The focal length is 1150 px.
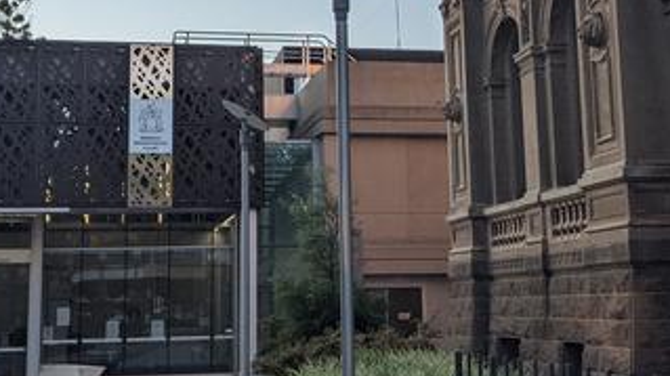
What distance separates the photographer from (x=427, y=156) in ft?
108

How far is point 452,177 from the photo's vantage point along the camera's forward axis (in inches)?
890

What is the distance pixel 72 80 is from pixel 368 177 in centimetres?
858

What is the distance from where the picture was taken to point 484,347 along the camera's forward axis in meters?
20.1

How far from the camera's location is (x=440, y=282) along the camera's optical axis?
32579mm

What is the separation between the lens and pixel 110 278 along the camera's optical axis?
33.2 metres

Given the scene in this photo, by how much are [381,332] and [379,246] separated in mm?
13112

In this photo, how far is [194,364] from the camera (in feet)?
110

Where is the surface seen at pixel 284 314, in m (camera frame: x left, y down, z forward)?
(1.01, 2.53, 23.31)

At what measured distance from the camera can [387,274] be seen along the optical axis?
32.1 meters

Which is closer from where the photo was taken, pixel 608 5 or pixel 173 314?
pixel 608 5

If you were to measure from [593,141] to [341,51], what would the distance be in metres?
7.87

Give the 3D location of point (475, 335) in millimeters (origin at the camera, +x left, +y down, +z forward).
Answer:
(-2462, 2566, 20204)

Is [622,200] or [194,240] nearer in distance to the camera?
[622,200]

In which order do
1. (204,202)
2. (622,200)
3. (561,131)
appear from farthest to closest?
(204,202), (561,131), (622,200)

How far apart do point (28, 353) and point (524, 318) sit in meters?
17.8

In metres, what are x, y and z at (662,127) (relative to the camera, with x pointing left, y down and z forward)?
(-4.22, -0.78, 14.70)

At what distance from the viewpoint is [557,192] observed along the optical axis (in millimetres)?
17040

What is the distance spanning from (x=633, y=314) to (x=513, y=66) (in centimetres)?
752

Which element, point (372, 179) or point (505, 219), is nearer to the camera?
point (505, 219)

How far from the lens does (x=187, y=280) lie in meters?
33.6

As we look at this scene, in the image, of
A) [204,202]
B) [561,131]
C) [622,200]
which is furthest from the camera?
[204,202]

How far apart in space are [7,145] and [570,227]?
18.5 m
